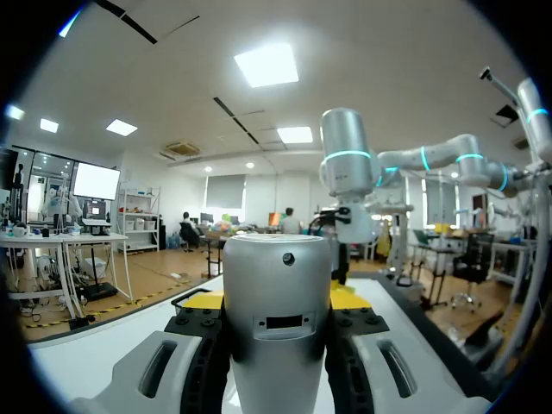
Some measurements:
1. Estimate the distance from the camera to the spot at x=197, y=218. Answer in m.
5.57 m
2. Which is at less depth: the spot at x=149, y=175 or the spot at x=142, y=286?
The spot at x=142, y=286
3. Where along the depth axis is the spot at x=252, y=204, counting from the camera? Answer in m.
5.03 m
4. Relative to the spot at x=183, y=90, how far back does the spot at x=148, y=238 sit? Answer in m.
2.20 m
